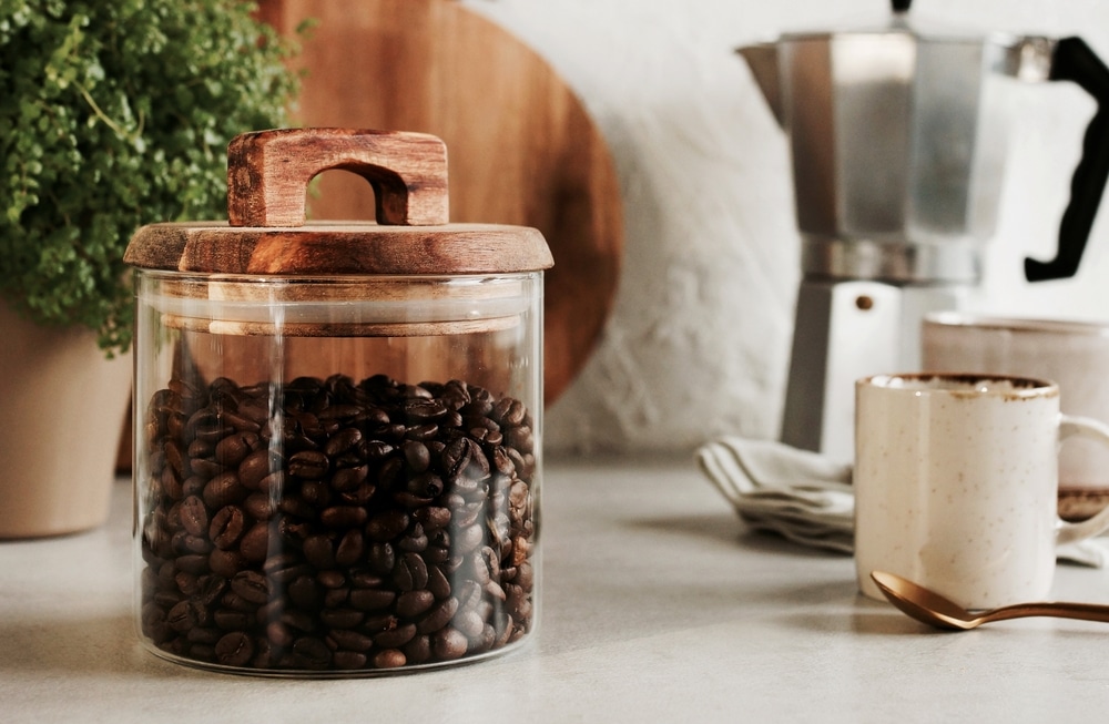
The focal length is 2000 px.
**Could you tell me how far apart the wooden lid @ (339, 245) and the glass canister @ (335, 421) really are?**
1.9 in

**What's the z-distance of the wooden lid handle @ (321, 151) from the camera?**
21.0 in

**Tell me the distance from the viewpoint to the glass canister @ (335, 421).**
20.5 in

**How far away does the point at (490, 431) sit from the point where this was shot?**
21.3 in

